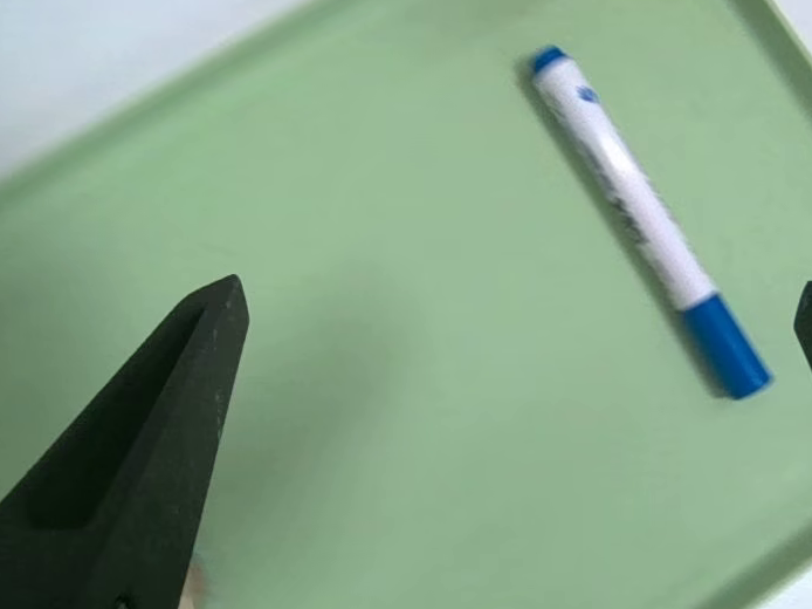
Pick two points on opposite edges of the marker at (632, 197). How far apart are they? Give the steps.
True size ≈ 14.5 cm
Edge pixels: (541, 50), (753, 391)
Size in pixels = √((753 − 541)² + (391 − 50)²) = 402 px
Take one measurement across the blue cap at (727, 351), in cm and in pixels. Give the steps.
True size ≈ 3.7 cm
Edge pixels: (698, 304), (753, 393)
Size in pixels = √((753 − 698)² + (393 − 304)²) = 105 px
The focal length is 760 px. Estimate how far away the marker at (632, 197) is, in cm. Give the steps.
Distance from the camera = focal length × true size ÷ size in pixels = 760 × 14.5 ÷ 402 = 27.4 cm
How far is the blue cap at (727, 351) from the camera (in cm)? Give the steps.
Distance from the camera = focal length × true size ÷ size in pixels = 760 × 3.7 ÷ 105 = 26.8 cm
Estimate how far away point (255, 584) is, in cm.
26.3
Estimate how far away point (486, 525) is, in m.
0.271
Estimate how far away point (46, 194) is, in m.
0.271
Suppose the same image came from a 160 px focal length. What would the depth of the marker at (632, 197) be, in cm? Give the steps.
Distance from the camera = focal length × true size ÷ size in pixels = 160 × 14.5 ÷ 402 = 5.8 cm
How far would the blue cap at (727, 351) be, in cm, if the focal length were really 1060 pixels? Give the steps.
Distance from the camera = focal length × true size ÷ size in pixels = 1060 × 3.7 ÷ 105 = 37.4 cm
